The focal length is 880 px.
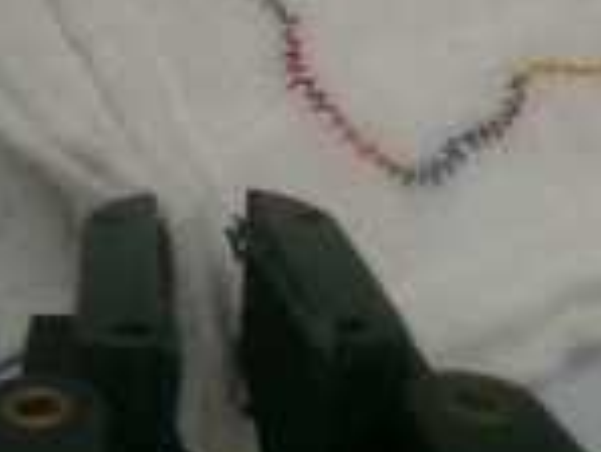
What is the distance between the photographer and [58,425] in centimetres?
6.3

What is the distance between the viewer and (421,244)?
4.33 inches

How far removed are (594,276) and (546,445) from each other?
0.054m

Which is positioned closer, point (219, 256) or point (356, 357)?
point (356, 357)

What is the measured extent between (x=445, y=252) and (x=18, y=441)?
0.063 meters

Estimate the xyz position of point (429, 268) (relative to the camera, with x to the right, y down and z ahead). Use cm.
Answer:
(1.4, 0.5, 10.9)

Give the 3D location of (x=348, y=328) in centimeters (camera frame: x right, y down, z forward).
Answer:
(0.4, 0.9, 7.6)

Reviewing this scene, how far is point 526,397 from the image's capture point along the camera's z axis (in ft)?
0.235

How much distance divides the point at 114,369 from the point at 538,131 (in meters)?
0.074

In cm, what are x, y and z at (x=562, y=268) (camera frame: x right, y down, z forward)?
(3.1, 0.5, 11.6)

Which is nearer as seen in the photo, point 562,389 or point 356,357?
point 356,357

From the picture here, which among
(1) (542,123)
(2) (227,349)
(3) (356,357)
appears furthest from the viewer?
(1) (542,123)

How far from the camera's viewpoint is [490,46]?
0.130 m

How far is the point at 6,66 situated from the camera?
0.105 meters

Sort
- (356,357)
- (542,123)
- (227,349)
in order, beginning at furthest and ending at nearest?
(542,123) → (227,349) → (356,357)

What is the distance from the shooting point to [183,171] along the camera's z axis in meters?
0.102

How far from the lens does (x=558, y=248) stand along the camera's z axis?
117mm

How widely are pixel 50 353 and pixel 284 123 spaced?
0.155 ft

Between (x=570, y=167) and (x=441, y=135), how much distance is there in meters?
0.018

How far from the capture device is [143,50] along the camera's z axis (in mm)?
111

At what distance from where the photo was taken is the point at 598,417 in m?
0.139

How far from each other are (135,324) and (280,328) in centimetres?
1.5
